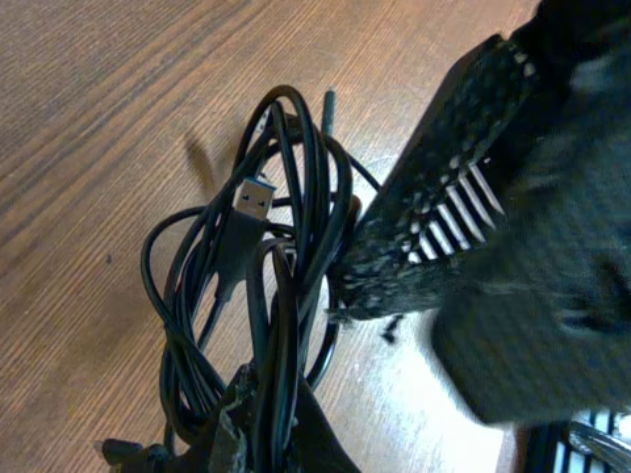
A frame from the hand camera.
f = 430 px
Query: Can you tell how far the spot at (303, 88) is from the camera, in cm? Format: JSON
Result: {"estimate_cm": 29}
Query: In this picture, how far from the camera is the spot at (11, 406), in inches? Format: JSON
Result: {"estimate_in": 6}
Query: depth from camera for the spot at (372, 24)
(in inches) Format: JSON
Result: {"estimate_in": 14}
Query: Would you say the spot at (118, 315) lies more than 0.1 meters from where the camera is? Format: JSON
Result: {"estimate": true}
